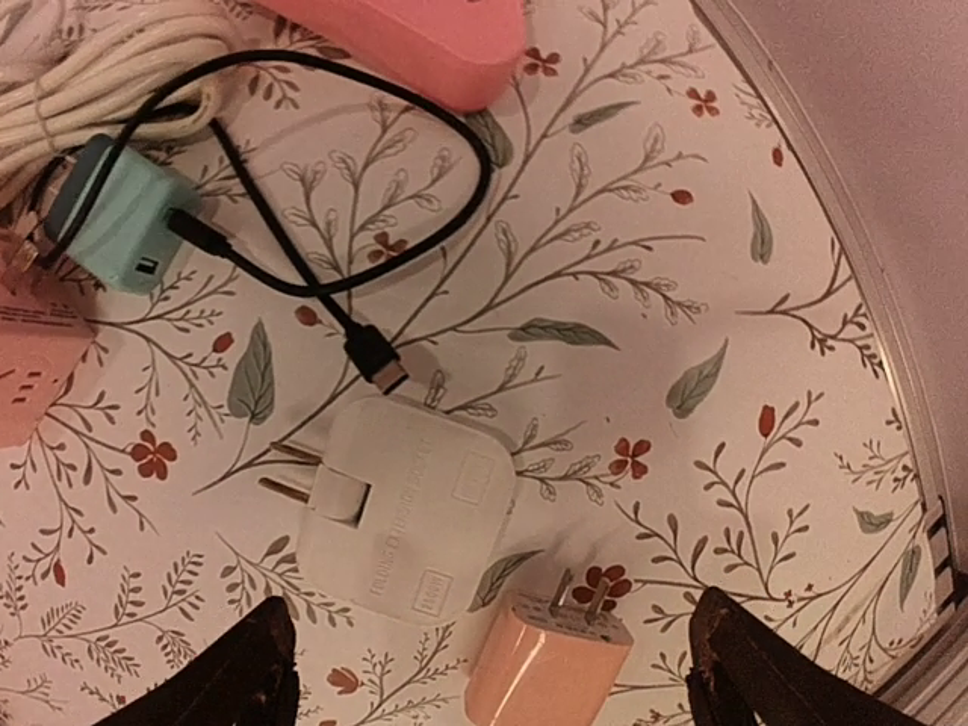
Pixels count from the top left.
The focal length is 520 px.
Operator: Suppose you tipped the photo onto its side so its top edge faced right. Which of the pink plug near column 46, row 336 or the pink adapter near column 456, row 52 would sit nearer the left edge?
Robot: the pink plug
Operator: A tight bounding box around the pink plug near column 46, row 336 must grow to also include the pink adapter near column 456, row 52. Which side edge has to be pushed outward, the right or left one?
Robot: right
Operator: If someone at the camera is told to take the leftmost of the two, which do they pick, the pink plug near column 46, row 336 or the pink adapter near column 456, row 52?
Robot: the pink plug
